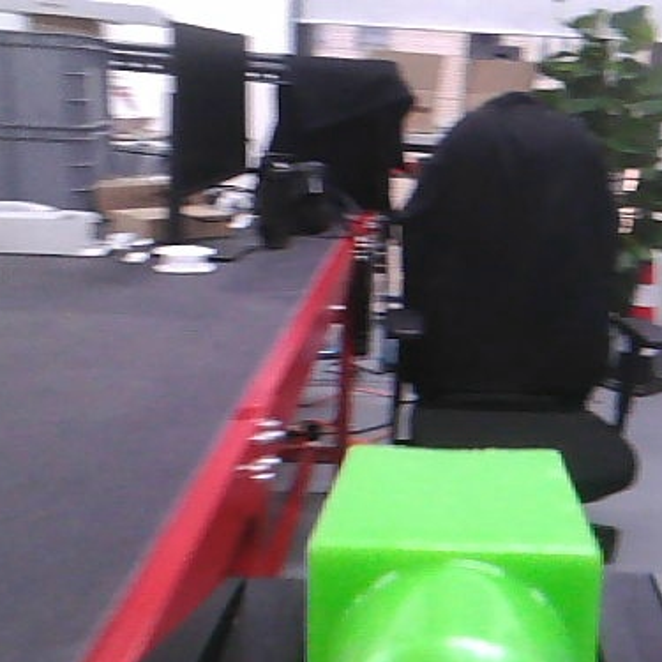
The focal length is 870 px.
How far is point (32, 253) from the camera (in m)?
1.803
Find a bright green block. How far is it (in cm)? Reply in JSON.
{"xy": [454, 560], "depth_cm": 9.1}
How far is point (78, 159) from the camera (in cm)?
213.9
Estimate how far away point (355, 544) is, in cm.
9.1
